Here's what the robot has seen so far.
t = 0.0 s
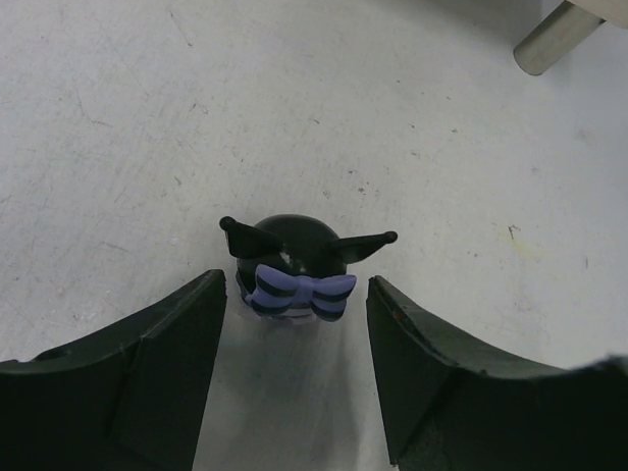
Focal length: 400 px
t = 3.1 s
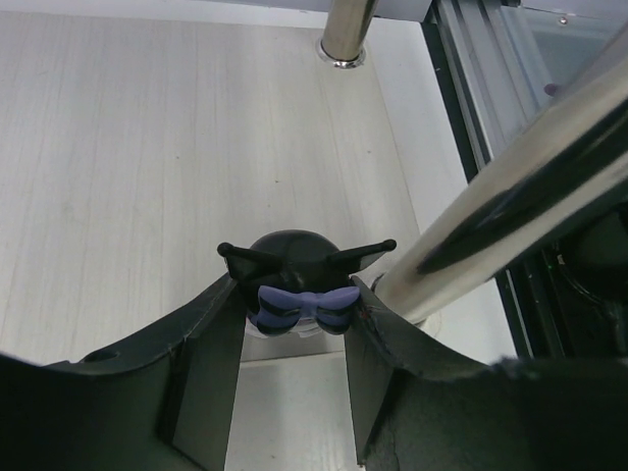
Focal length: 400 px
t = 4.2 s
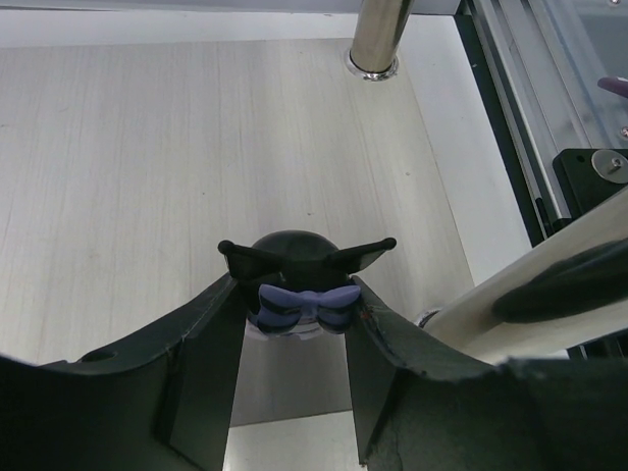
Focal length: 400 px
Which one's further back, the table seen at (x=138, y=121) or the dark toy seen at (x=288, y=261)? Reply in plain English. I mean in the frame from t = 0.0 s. Looks like the table.
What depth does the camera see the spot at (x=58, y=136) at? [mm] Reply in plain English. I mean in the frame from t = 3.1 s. Its depth is about 187 mm.
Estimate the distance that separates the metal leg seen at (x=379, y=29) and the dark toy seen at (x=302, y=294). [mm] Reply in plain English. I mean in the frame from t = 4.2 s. I get 151 mm.
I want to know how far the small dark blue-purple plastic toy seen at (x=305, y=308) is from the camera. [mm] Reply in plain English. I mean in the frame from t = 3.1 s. Depth: 116 mm.
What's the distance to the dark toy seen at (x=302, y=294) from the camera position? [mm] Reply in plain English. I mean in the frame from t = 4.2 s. Close to 116 mm.
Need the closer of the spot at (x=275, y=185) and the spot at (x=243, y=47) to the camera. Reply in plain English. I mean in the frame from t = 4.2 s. The spot at (x=275, y=185) sits closer.
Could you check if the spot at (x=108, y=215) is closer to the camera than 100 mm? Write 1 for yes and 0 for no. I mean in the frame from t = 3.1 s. 0
